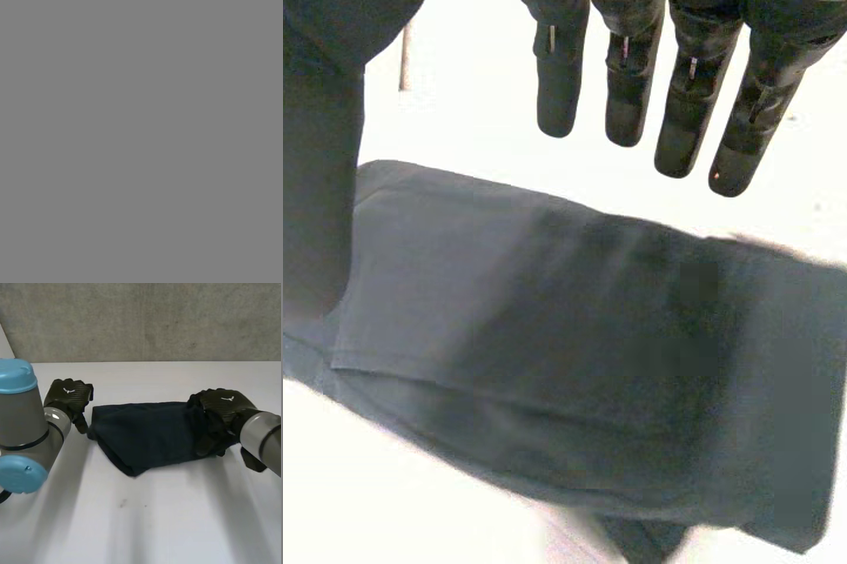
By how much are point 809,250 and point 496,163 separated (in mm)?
460

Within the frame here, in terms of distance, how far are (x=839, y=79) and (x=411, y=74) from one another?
73.1 centimetres

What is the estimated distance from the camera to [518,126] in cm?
80.4

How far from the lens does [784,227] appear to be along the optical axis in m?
0.638

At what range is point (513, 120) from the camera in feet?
2.645

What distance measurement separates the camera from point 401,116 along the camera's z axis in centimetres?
77.3

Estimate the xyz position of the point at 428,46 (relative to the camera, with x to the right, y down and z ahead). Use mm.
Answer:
(-254, -442, 848)

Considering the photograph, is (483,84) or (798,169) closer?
(798,169)

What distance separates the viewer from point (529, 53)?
2.457 ft

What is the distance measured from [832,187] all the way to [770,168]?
78 mm

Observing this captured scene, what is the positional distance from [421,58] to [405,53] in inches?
1.58

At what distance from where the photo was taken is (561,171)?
725 millimetres

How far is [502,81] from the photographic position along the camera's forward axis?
31.21 inches

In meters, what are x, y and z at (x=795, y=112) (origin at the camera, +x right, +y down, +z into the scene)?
(0.289, -0.213, 0.587)

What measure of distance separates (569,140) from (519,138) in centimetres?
9.9

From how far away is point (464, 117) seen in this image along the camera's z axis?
0.845m

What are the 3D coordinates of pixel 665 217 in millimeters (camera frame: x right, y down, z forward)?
(148, -97, 690)

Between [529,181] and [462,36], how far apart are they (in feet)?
1.132

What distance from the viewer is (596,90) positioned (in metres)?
0.713
